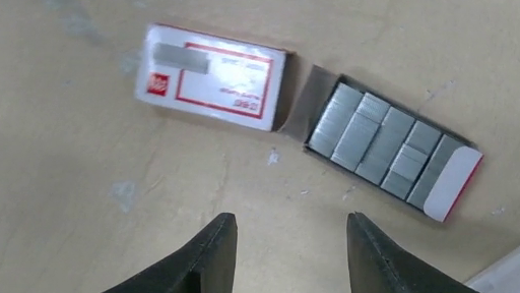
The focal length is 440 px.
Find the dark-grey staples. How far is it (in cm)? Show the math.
Position in the image: (381, 140)
Endpoints: (321, 110), (439, 172)
Span in the image = sqrt((439 - 321)**2 + (172 - 110)**2) = 133 px
Actual span ~ 6.0 cm
Depth = focal length * actual span / span in the image = 440 * 6.0 / 133 = 19.8 cm
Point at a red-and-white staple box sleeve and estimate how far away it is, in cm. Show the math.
Position in the image: (212, 83)
Endpoints: (142, 62), (279, 91)
Span in the image = sqrt((279 - 142)**2 + (91 - 62)**2) = 140 px
Actual span ~ 6.7 cm
Depth = focal length * actual span / span in the image = 440 * 6.7 / 140 = 21.1 cm
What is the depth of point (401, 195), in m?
0.202
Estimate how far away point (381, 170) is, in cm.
20.4
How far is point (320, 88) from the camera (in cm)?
20.8
